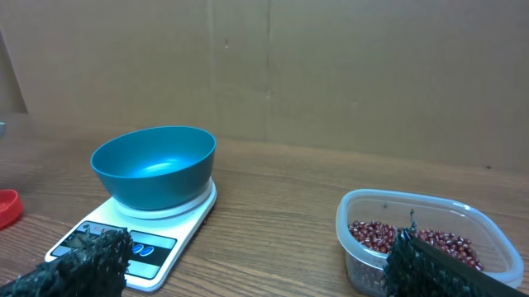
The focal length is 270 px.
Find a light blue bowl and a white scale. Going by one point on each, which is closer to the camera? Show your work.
Light blue bowl: at (153, 164), depth ≈ 44.7 cm
White scale: at (162, 229), depth ≈ 34.2 cm
Comparison: 34.2 < 44.7
Closer to the camera: white scale
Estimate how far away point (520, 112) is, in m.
0.495
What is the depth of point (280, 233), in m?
0.369
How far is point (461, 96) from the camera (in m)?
0.511
